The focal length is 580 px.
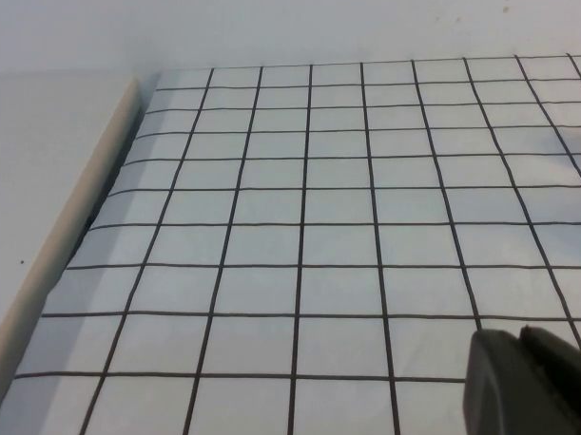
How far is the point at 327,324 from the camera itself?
319 millimetres

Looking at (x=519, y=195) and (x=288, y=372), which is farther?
(x=519, y=195)

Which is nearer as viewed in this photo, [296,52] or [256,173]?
[256,173]

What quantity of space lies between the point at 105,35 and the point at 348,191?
0.989 feet

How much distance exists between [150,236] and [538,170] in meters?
0.28

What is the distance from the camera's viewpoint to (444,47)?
550 mm

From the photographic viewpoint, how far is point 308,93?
1.711 ft

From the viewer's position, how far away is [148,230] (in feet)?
1.27

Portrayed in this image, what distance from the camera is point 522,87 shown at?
1.663 feet

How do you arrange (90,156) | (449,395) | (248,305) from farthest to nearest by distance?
(90,156) → (248,305) → (449,395)

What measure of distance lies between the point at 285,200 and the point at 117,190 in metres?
0.13

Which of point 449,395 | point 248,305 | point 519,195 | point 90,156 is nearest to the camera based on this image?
point 449,395

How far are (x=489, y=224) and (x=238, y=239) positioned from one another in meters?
0.16

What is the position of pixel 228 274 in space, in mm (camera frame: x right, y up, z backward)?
(-38, -35, -351)

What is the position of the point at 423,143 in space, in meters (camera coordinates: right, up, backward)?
(0.103, 0.057, -0.449)

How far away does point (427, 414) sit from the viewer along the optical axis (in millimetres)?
275

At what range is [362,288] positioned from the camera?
0.34 m

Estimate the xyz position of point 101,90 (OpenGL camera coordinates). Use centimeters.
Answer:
(-17.6, 11.8, -54.4)

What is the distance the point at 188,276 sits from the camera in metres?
0.35

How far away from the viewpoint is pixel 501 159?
1.409 feet

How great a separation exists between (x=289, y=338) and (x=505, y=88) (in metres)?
0.32

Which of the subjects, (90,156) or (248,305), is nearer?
(248,305)

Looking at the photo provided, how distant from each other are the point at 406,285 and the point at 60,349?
0.20 m
